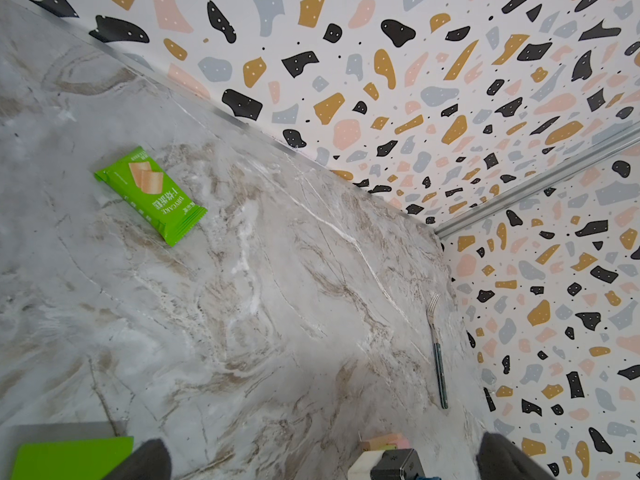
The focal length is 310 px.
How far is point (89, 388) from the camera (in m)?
0.23
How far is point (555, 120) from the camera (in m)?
0.59
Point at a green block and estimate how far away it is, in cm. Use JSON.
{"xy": [57, 470], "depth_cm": 19.1}
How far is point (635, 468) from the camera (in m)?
0.62
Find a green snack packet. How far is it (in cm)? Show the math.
Pixel: (134, 175)
Edges: (135, 209), (167, 175)
Size in the image = √((167 − 135)² + (209 − 175)²) = 47 px
True size ≈ 4.3 cm
Depth = focal length × true size ÷ size in the image = 310 × 4.3 ÷ 47 = 28.4 cm
